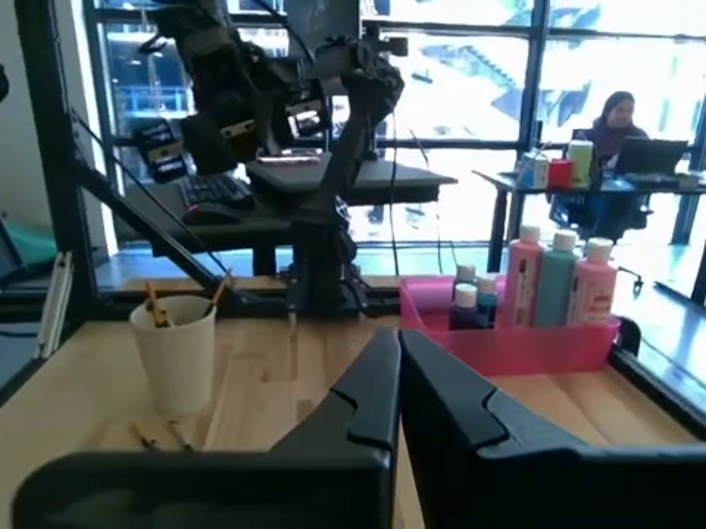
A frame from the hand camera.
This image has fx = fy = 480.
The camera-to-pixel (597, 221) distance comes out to 2.70 m.
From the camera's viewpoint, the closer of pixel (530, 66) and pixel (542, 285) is pixel (542, 285).
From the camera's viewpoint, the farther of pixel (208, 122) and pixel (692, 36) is pixel (692, 36).
